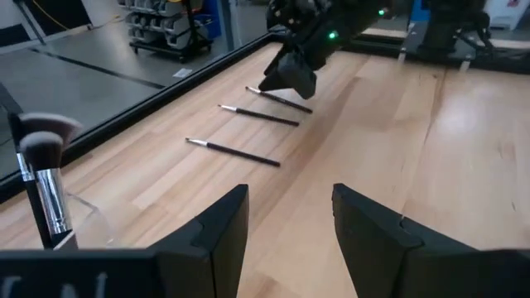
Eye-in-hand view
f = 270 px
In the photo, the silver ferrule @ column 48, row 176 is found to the left of the gripper.
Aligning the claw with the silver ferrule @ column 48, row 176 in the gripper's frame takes 0.165 meters to the left and 0.026 meters down.
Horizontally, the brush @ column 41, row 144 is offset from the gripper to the left.
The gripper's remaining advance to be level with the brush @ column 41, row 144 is 0.079 meters.
